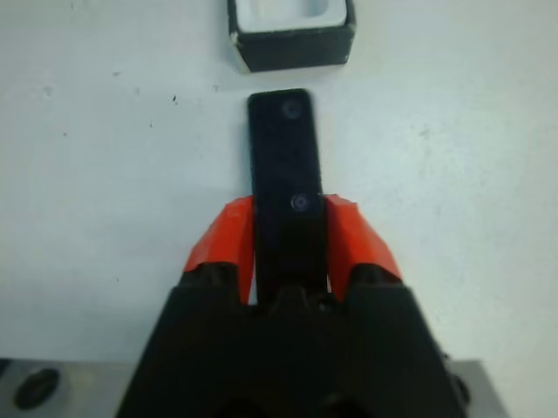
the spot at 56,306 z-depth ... 119 mm
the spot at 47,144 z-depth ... 121 mm
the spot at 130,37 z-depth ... 121 mm
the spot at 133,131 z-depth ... 119 mm
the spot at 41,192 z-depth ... 120 mm
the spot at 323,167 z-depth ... 113 mm
